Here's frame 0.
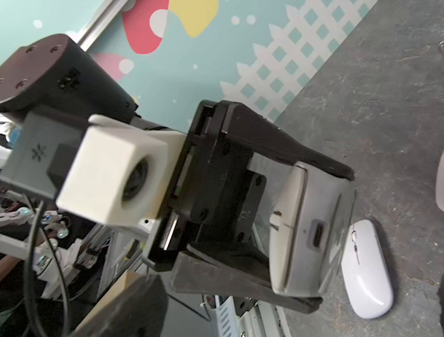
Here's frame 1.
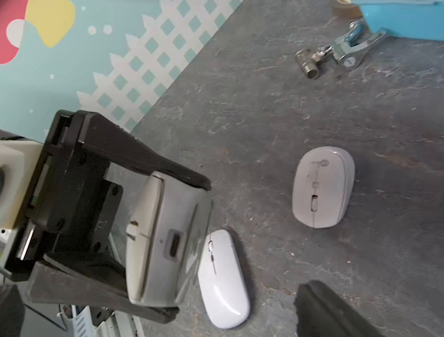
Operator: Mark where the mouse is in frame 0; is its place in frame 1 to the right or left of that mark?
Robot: left
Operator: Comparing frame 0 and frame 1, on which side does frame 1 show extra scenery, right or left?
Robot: right
